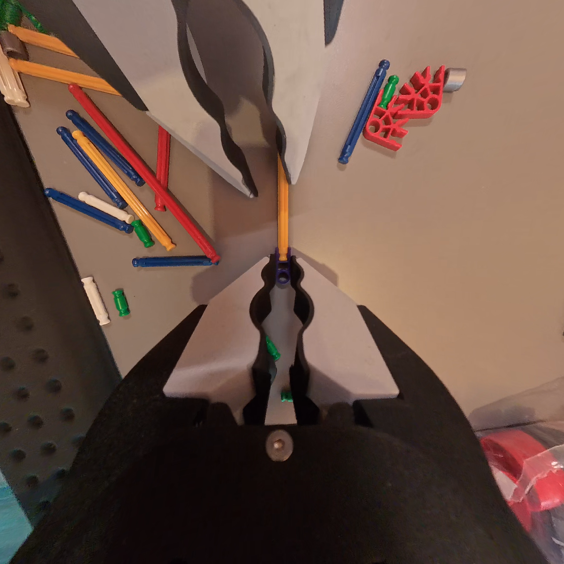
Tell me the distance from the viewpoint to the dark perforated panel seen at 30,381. approx. 15.2cm
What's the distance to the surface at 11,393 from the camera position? approx. 15.4cm
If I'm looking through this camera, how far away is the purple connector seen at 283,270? approx. 14.8cm
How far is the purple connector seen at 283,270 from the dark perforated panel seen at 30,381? approx. 17.8cm
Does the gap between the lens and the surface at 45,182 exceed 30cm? no
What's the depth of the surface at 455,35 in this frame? approx. 13.1cm
